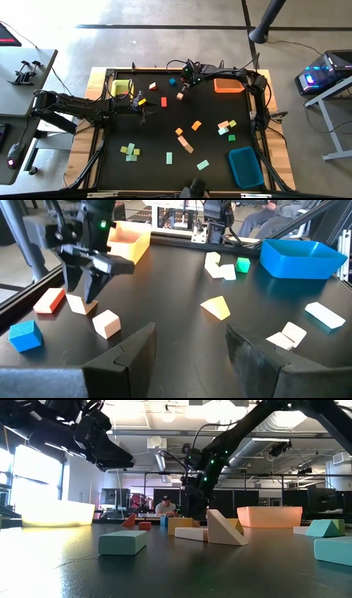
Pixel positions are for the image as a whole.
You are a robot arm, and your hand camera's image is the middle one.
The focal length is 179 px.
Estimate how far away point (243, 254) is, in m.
0.594
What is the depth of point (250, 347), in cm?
7.8
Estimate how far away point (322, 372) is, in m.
0.045
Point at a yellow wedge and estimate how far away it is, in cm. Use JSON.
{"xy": [216, 306], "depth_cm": 34.5}
